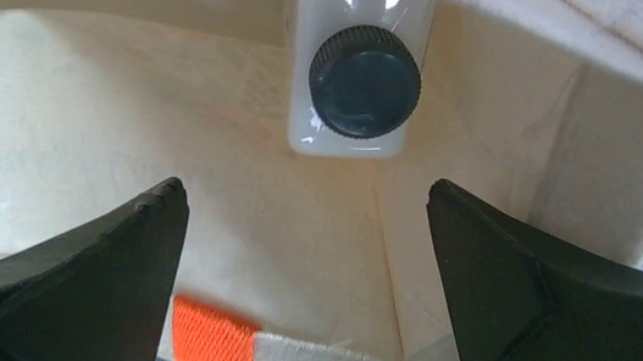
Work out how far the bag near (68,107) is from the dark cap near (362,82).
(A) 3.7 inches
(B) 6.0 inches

(B) 6.0 inches

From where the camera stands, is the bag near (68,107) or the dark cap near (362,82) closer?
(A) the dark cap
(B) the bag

(A) the dark cap

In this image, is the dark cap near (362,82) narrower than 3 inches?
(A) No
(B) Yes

(B) Yes

